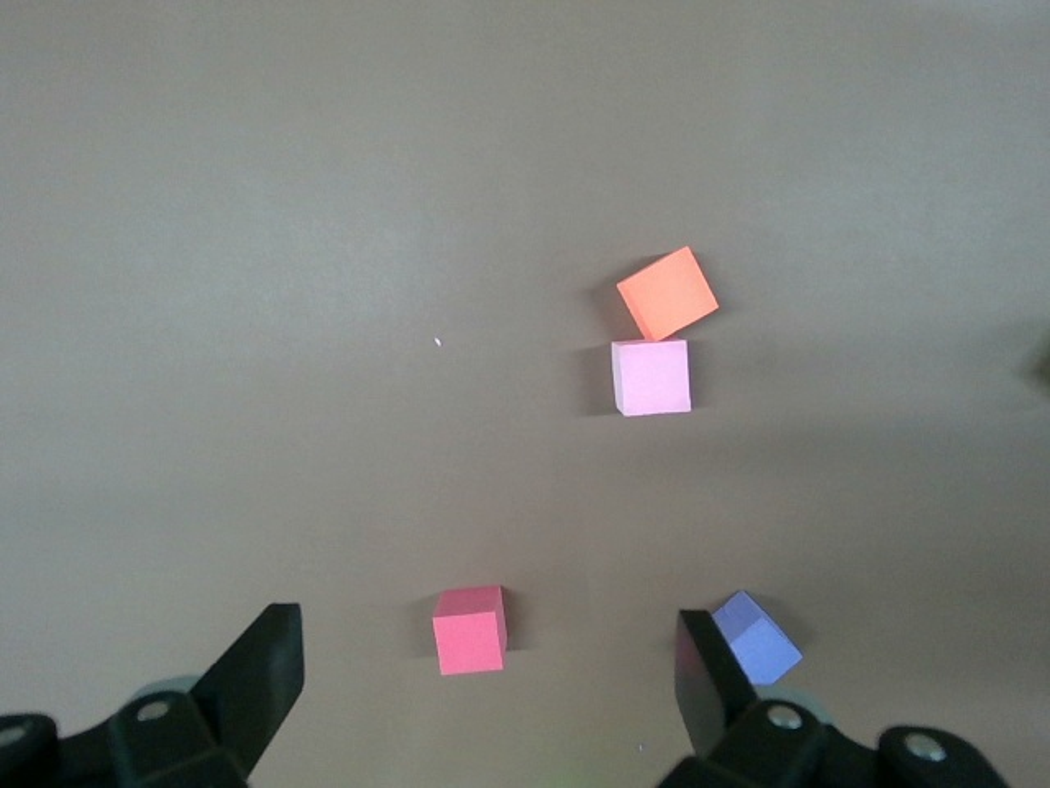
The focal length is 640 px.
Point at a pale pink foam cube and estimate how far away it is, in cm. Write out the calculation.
Position in the image: (653, 376)
Endpoints: (614, 380), (688, 376)
Size in the image = √((688 - 614)² + (380 - 376)²) = 74 px
True size ≈ 6.4 cm
Depth = focal length · true size / size in the image = 640 · 6.4 / 74 = 55.4 cm
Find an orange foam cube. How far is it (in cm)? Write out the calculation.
Position in the image: (668, 293)
Endpoints: (630, 316), (705, 275)
Size in the image = √((705 - 630)² + (316 - 275)²) = 85 px
True size ≈ 7.2 cm
Depth = focal length · true size / size in the image = 640 · 7.2 / 85 = 54.2 cm
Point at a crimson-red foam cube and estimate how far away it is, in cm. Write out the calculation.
Position in the image: (470, 629)
Endpoints: (466, 587), (474, 672)
Size in the image = √((474 - 466)² + (672 - 587)²) = 85 px
True size ≈ 8.1 cm
Depth = focal length · true size / size in the image = 640 · 8.1 / 85 = 61.0 cm
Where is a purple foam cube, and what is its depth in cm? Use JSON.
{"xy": [758, 639], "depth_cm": 60.2}
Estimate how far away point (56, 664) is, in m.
0.672
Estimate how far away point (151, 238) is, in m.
0.603
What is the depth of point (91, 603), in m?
0.661
